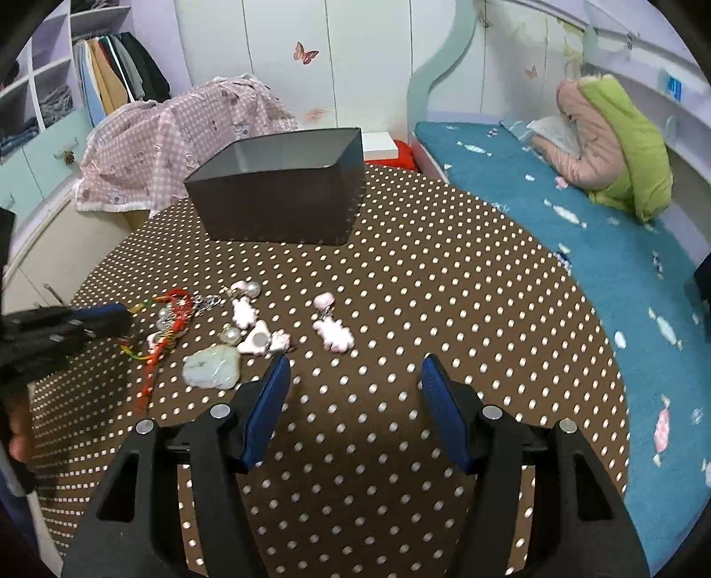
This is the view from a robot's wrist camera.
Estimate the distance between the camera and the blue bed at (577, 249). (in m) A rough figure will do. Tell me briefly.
The camera is 0.57 m from the blue bed at (577, 249).
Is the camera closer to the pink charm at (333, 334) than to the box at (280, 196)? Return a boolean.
True
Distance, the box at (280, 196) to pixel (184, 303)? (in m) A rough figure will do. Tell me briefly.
About 0.11 m apart.
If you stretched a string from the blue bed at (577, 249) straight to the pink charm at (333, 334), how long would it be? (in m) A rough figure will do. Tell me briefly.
Close to 0.77 m.
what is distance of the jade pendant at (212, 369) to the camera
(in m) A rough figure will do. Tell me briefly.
Maybe 0.14 m.
